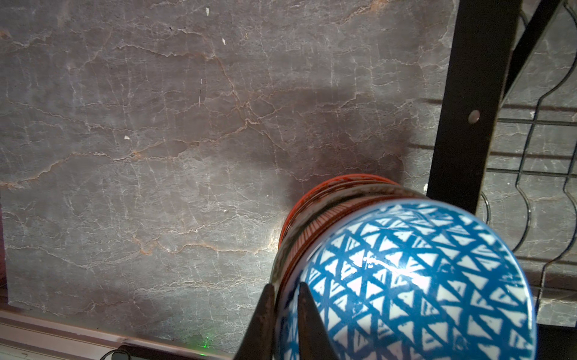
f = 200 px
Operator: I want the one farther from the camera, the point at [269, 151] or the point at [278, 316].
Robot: The point at [269, 151].
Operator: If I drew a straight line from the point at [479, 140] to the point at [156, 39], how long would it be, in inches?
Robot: 10.8 inches.
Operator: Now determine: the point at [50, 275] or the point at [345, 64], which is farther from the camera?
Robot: The point at [50, 275].
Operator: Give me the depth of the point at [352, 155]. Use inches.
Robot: 7.7 inches.
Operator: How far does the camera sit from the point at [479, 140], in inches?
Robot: 4.9 inches.
